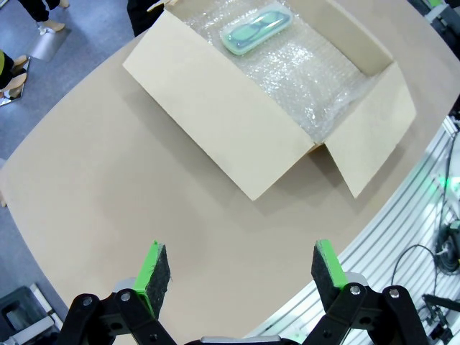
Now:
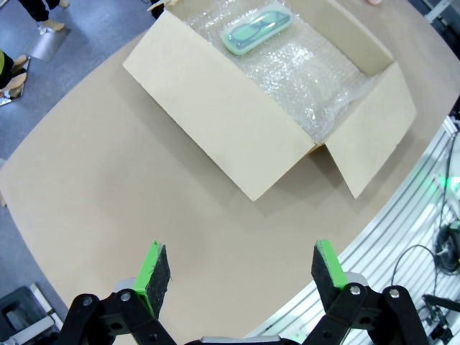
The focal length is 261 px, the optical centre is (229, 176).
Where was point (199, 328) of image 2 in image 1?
[199, 328]
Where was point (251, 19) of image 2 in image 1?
[251, 19]
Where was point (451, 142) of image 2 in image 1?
[451, 142]
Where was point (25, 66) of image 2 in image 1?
[25, 66]
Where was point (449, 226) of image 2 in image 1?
[449, 226]
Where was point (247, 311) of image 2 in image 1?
[247, 311]
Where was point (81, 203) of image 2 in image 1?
[81, 203]
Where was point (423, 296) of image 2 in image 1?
[423, 296]
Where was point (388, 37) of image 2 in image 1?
[388, 37]
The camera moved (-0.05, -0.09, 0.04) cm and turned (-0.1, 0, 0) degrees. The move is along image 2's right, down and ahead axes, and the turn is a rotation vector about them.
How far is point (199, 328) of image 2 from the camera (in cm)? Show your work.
Match in image 1: (199, 328)
Lens distortion: too large to triangulate
Depth by eye ≈ 41.4 cm
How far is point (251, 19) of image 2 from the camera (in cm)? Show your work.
Match in image 1: (251, 19)
Lens distortion: too large to triangulate
Depth by eye ≈ 45.9 cm
